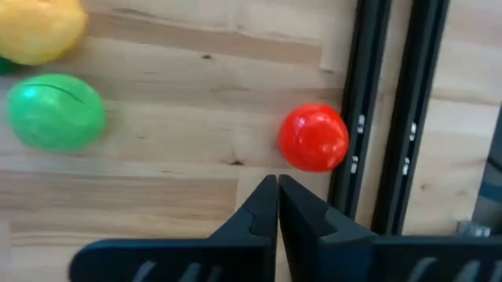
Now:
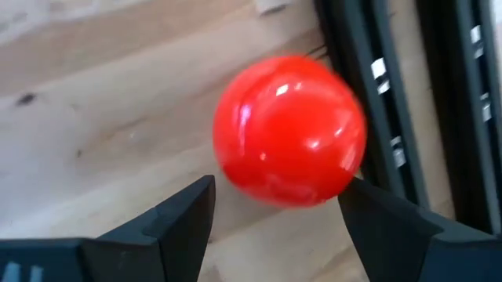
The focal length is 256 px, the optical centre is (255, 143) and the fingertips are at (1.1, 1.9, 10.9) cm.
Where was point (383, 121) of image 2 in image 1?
[353, 147]
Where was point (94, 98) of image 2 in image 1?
[234, 70]
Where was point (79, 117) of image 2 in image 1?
[223, 74]
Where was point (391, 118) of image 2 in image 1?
[357, 147]
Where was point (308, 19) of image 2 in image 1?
[340, 83]
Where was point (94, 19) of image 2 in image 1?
[252, 38]
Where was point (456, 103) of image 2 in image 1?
[393, 160]
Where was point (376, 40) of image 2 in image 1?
[365, 107]
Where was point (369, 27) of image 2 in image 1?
[365, 101]
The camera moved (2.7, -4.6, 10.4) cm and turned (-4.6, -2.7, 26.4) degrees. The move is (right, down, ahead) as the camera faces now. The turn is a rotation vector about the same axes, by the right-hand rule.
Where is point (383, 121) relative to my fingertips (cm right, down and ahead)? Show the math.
In image 1: (353, 147)
Lens distortion: small
Without the rotation = (353, 147) rotated by (4.6, 2.7, -26.4) degrees = (354, 79)
Shift in y = 79 − 121 = -42 px
Pixels from centre = 79 − 143 = -64 px
Depth = (focal length × move down − pixels from centre × move ahead) ÷ shift = (256 × (-4.6) − (-64) × 10.4) ÷ (-42) = (-1177.6 − (-665.6)) ÷ (-42) = -512 ÷ (-42) = 12.2 cm
Right of the camera = (x − centre x) × depth ÷ focal length = (383 − 255) × 12.2 ÷ 256 = 6.1 cm
Down from the camera = (y − centre y) × depth ÷ focal length = (121 − 143) × 12.2 ÷ 256 = -1.0 cm
From the fingertips = (right, down, depth) − fingertips = (6.1, -1.0, 12.2) − (1.1, 1.9, 10.9) = (5.0, -2.9, 1.3) cm
Would closing now pinch that exact spot? no
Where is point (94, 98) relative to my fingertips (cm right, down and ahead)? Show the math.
In image 1: (234, 70)
Lens distortion: small
Without the rotation = (234, 70) rotated by (4.6, 2.7, -26.4) degrees = (210, 63)
Shift in x = 210 − 94 = 116 px
Pixels from centre = 210 − 255 = -45 px
Depth = (focal length × move right − pixels from centre × move ahead) ÷ shift = (256 × 2.7 − (-45) × 10.4) ÷ 116 = (691.2 − (-468)) ÷ 116 = 1159.2 ÷ 116 = 10.0 cm
Right of the camera = (x − centre x) × depth ÷ focal length = (94 − 255) × 10.0 ÷ 256 = -6.3 cm
Down from the camera = (y − centre y) × depth ÷ focal length = (98 − 143) × 10.0 ÷ 256 = -1.8 cm
From the fingertips = (right, down, depth) − fingertips = (-6.3, -1.8, 10.0) − (1.1, 1.9, 10.9) = (-7.4, -3.7, -0.9) cm
Would closing now pinch that exact spot? no
